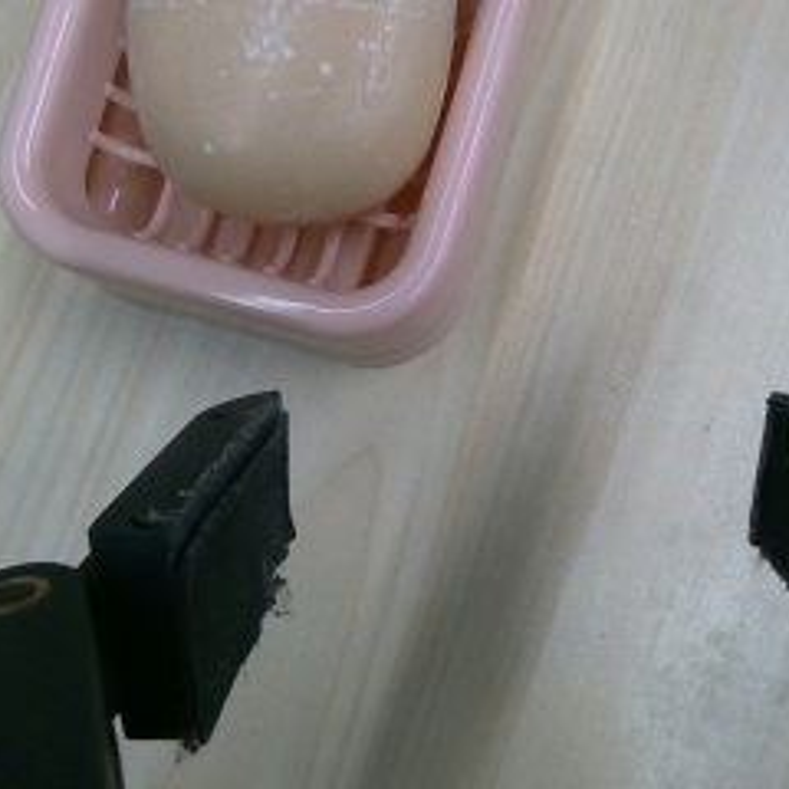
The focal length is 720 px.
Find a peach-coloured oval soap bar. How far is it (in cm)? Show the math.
Location: (287, 90)
Opposite edges: (139, 111), (438, 111)
Size in pixels = 438 − 139 = 299 px
Actual size ≈ 5.0 cm
Distance = focal length × actual size ÷ size in pixels = 720 × 5.0 ÷ 299 = 12.0 cm
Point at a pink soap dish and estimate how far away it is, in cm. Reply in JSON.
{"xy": [330, 267], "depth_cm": 14.6}
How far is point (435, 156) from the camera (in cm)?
13.1
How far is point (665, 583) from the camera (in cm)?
15.0
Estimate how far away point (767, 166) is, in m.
0.155
